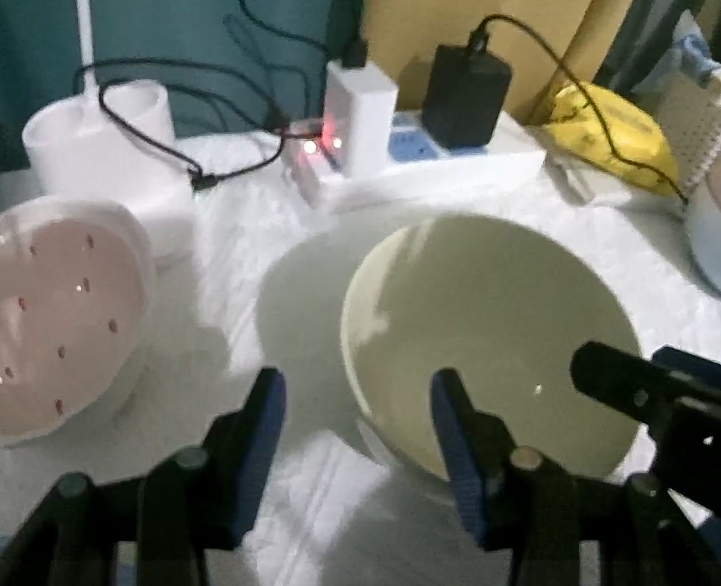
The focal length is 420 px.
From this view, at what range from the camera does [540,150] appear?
0.949 feet

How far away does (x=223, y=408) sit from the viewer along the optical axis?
0.561 ft

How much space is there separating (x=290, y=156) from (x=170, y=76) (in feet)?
0.323

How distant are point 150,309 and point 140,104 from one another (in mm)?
132

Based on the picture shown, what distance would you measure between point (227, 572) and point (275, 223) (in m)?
0.187

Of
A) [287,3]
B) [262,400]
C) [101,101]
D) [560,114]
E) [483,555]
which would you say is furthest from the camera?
[560,114]

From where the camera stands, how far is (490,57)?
22.5 centimetres

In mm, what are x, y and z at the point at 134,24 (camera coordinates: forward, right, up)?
(177, -131, 154)

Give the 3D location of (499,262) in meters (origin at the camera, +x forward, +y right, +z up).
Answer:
(0.178, 0.062, 0.013)

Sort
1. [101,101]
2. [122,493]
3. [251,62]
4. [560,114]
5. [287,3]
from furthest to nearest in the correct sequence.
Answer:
[560,114], [251,62], [287,3], [101,101], [122,493]

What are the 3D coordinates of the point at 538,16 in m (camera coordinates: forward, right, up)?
(0.241, 0.135, 0.206)

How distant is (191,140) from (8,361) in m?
0.194

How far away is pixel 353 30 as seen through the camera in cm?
25.4

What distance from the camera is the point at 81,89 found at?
183 mm

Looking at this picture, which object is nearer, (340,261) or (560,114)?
(340,261)

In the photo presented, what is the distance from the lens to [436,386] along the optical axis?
112 mm

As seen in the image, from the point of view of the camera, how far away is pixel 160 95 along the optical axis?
0.193m

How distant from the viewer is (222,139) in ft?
0.896

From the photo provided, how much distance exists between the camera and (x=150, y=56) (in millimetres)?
199

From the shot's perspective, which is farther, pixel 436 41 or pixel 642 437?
pixel 436 41

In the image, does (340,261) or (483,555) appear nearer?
(483,555)

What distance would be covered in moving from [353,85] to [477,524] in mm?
202

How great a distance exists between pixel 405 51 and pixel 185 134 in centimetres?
16.7
